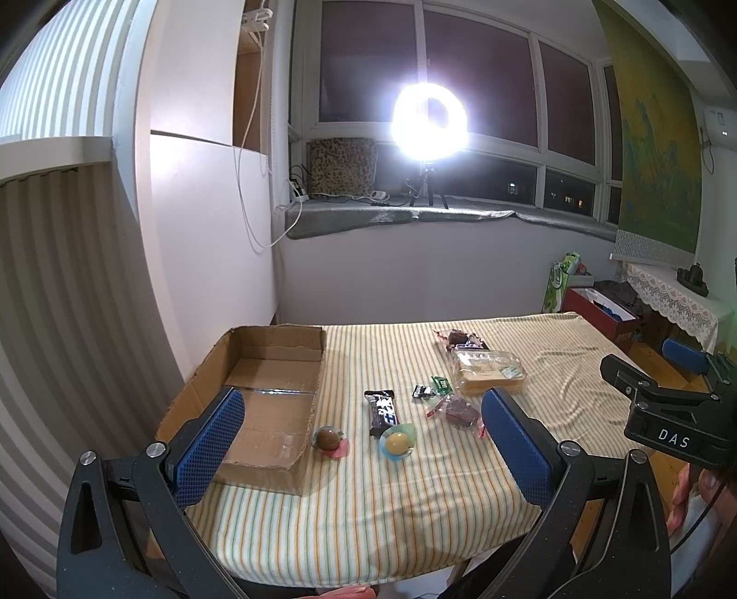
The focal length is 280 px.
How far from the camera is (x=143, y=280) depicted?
25.8 cm

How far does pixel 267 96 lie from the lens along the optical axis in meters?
0.668

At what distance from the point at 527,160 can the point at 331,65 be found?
4.473 feet

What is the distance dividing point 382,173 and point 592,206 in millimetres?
1725

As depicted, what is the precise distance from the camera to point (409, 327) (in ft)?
1.801

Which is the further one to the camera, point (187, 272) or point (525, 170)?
point (525, 170)

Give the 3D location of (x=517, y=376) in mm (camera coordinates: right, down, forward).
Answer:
(226, 101, 363)

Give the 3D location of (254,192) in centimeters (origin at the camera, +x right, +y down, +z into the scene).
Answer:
(-28.8, -30.5, 67.3)

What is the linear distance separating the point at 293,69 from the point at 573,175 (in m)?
2.007

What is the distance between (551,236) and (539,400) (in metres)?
0.868

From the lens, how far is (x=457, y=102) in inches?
30.45

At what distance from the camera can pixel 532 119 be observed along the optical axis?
53.14 inches

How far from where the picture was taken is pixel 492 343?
0.494 m

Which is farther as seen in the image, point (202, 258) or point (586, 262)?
point (586, 262)

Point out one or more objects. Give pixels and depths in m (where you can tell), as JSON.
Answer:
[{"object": "empty cardboard box", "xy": [272, 396], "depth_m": 0.369}, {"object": "dark chocolate bar", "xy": [382, 407], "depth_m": 0.334}, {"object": "yellow ball", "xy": [397, 443], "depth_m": 0.287}, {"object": "brown ball", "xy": [325, 437], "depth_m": 0.297}, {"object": "reddish wrapped sweet", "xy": [458, 409], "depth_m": 0.313}, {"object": "clear bread pack", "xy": [489, 371]}]

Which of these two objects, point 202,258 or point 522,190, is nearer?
point 202,258

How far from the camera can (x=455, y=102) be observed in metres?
0.774

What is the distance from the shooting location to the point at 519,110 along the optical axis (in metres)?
1.328
